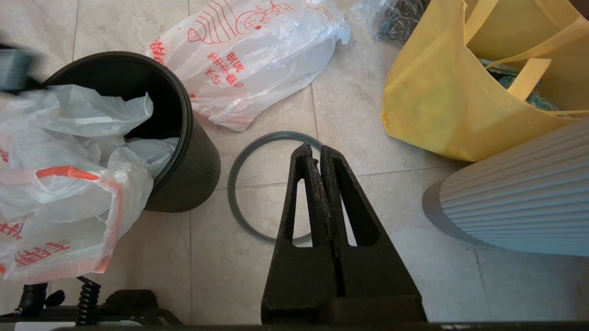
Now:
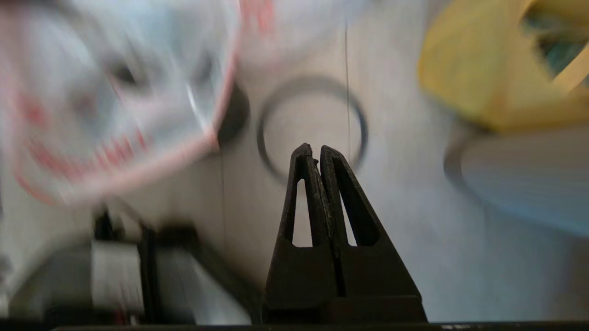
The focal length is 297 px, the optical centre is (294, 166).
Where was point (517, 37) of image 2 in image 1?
[464, 56]
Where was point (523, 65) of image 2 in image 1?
[476, 84]
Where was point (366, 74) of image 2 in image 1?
[334, 125]
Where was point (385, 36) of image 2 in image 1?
[348, 91]
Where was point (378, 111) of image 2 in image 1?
[350, 159]
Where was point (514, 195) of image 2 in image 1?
[500, 219]
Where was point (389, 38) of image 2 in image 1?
[352, 93]
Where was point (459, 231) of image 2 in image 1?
[454, 277]
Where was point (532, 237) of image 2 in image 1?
[530, 277]
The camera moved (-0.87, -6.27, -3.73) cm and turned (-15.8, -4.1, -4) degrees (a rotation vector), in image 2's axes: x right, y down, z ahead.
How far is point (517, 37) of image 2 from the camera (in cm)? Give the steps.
In image 1: (464, 56)
Lens distortion: small
Corrected for the turn = (464, 56) rotated by (15.8, 4.1, 4) degrees = (536, -43)
Parallax in y = -43 - 37 = -80 px
Pixels from centre = -43 - 166 = -209 px
Depth = (focal length × move down - pixels from centre × move ahead) / parallax = (297 × (-6.27) - (-209) × (-3.73)) / (-80) = (-1862.19 - 779.57) / (-80) = -2641.76 / (-80) = 33.0 cm
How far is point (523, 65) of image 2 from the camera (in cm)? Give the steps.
In image 1: (476, 84)
Lens distortion: small
Corrected for the turn = (476, 84) rotated by (15.8, 4.1, 4) degrees = (542, -5)
Parallax in y = -5 - 65 = -70 px
Pixels from centre = -5 - 166 = -171 px
Depth = (focal length × move down - pixels from centre × move ahead) / parallax = (297 × (-6.27) - (-171) × (-3.73)) / (-70) = (-1862.19 - 637.83) / (-70) = -2500.02 / (-70) = 35.7 cm
